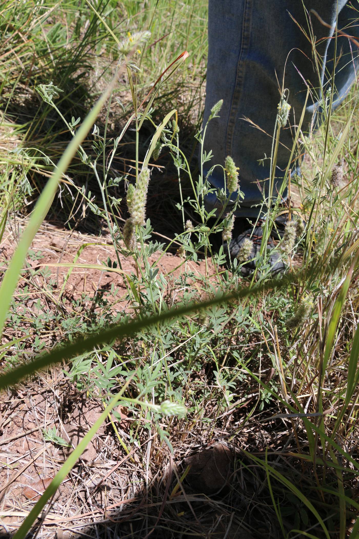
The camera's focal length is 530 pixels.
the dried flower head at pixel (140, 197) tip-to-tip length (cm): 5.7
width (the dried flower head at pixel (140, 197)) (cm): 1.5
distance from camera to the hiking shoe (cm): 87.4
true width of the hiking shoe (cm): 11.1
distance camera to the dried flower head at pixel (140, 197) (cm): 51.4
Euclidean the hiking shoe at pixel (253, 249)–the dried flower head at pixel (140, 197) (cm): 39.5
